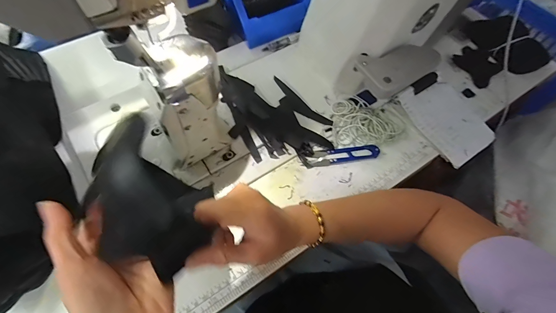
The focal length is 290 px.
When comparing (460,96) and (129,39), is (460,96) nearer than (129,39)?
No

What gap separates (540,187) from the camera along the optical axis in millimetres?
407

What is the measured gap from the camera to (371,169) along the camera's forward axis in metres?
0.425

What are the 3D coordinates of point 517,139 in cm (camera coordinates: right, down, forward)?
(40.5, -2.8, 48.6)

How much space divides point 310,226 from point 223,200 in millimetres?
106

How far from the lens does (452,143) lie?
0.440 m

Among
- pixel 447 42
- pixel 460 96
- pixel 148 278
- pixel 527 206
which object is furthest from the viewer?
pixel 447 42

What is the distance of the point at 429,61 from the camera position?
0.402 metres

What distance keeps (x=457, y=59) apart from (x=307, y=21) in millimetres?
298

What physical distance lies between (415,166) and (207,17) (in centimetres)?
39.8

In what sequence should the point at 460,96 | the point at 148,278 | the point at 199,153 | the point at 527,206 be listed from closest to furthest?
the point at 148,278 < the point at 199,153 < the point at 527,206 < the point at 460,96

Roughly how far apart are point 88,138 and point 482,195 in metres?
0.686

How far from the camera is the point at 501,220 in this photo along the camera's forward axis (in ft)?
1.487

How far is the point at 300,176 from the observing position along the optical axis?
1.372 feet

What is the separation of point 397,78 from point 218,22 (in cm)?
29.4

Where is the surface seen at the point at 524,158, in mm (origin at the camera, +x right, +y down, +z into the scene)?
(393, 4, 459)

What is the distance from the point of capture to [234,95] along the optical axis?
1.426 feet

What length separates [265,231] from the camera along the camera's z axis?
243 millimetres

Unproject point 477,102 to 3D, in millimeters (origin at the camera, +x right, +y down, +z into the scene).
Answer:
(336, -90, 483)

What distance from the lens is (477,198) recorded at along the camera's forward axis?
1.840 ft

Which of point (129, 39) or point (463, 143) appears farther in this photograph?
point (463, 143)

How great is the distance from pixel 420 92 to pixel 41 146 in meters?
0.550
